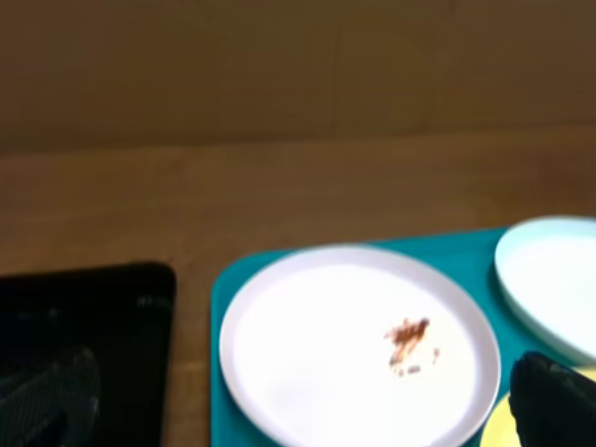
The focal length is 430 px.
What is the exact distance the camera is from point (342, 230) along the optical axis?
433 mm

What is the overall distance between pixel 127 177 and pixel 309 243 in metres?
0.26

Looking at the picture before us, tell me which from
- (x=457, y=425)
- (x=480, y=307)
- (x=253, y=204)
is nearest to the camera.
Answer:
(x=457, y=425)

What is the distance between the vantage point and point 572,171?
53.8cm

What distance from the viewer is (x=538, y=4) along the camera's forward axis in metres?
0.56

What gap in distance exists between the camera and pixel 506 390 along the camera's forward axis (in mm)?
274

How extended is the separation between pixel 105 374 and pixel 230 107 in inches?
15.62

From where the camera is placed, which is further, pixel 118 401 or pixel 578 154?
pixel 578 154

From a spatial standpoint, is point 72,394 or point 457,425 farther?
point 457,425

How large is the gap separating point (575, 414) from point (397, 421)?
0.20m

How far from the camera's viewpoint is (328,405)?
26.7 cm

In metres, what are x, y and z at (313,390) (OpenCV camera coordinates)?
(0.010, 0.107, 0.276)

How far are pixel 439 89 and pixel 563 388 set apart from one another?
1.946 ft

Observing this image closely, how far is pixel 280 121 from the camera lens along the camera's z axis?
60.4cm

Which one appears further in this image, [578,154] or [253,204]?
[578,154]

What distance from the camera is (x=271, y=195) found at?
492mm

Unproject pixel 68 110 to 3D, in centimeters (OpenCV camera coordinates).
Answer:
(-30.3, -14.9, 56.6)

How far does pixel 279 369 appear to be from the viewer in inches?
11.36

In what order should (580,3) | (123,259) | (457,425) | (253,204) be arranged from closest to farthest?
(457,425) → (123,259) → (253,204) → (580,3)

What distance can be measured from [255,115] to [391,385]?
425mm

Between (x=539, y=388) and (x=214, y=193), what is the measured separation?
441mm

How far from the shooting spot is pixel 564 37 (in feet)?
1.92

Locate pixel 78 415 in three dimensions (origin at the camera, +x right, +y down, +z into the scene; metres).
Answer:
(-0.045, 0.039, 0.088)
